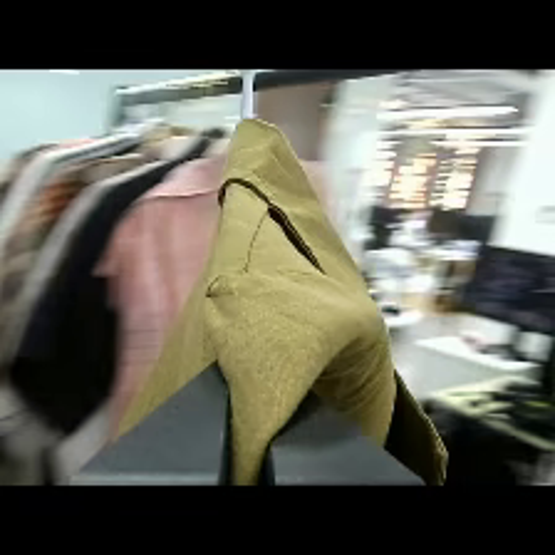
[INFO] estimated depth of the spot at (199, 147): 65.2 cm
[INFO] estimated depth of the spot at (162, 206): 58.3 cm
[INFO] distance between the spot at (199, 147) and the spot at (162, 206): 11.2 cm
